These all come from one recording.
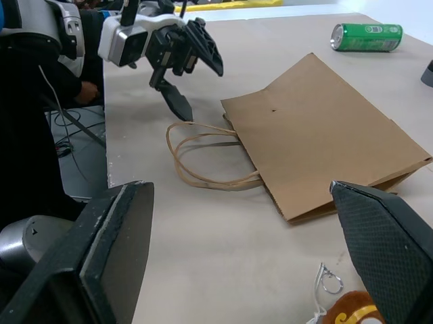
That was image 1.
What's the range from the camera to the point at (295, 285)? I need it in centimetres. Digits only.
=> 21.0
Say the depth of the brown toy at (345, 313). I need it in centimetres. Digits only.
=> 16.5
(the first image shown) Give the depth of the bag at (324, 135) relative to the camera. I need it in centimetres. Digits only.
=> 28.2
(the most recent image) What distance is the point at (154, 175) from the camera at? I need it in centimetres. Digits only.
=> 29.8
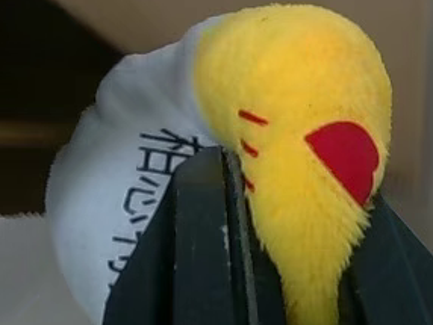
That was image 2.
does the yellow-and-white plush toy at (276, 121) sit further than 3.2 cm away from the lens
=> yes
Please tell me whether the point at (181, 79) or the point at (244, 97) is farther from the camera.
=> point at (181, 79)
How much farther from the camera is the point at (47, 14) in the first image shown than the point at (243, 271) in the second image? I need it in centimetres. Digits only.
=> 23.1
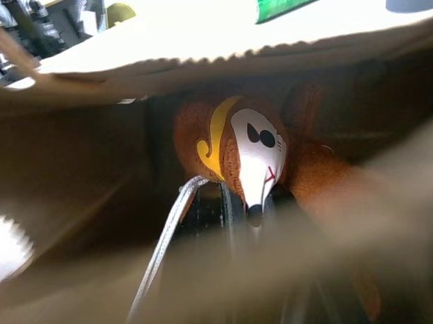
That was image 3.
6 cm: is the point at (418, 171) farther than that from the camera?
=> yes
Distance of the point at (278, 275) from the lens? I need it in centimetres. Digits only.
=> 5.1
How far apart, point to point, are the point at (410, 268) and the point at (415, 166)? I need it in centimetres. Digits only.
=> 4.2
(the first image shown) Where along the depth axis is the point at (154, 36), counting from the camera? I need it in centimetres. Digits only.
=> 29.5
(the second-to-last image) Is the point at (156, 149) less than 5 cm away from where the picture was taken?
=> no
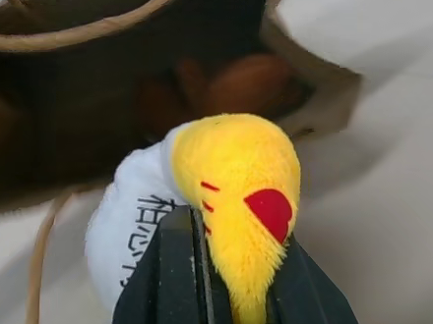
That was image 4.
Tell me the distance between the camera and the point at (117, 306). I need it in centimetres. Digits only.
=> 6.1
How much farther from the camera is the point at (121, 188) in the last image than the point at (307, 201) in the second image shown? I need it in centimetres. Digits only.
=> 5.2
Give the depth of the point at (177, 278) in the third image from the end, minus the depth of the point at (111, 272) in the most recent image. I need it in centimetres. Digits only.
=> -4.5
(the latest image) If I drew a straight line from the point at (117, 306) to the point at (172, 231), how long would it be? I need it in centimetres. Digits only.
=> 1.7
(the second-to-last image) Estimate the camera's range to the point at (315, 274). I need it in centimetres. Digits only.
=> 5.3
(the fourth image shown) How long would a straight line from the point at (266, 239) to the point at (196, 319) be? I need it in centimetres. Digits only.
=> 1.8
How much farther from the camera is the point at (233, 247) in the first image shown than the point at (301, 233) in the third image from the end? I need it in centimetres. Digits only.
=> 17.0
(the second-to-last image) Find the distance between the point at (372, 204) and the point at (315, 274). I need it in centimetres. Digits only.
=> 5.2
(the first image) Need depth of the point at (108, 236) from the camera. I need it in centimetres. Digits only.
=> 6.1
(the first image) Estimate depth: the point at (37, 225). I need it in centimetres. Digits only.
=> 34.2
